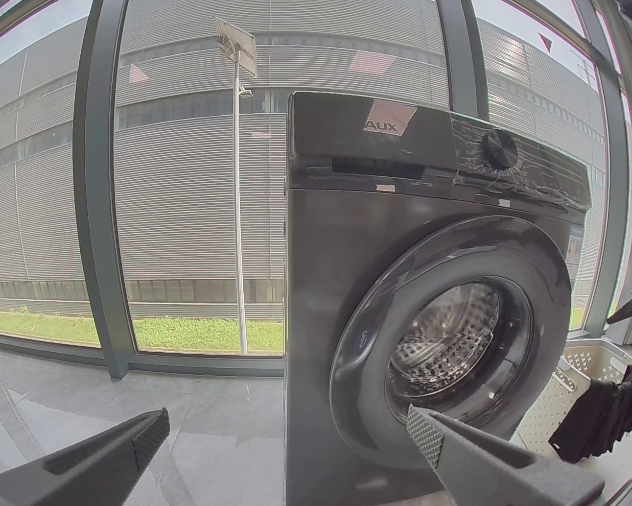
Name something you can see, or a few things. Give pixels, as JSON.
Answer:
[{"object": "tall windows", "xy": [184, 155]}]

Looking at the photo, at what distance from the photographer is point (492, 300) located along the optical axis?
404mm

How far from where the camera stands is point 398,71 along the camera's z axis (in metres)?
0.91

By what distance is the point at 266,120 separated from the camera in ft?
2.91

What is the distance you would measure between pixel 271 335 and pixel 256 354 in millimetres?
117

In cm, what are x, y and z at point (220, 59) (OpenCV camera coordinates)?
(-34.1, -76.1, 81.6)

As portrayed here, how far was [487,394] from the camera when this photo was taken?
16.44 inches

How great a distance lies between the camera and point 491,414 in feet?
1.38

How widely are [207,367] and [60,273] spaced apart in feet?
2.82

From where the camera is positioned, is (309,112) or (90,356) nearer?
(309,112)

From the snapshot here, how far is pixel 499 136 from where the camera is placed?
314 mm

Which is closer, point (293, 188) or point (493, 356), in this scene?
point (293, 188)

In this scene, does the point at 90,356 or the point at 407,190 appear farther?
the point at 90,356

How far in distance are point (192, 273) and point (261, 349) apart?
44.4cm

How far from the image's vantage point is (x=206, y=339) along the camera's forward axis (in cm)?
100.1

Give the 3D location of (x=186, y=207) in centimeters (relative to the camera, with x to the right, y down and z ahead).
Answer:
(-49.3, -18.6, 90.1)

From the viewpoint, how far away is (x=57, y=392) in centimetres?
63.3

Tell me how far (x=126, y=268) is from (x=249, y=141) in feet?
2.39
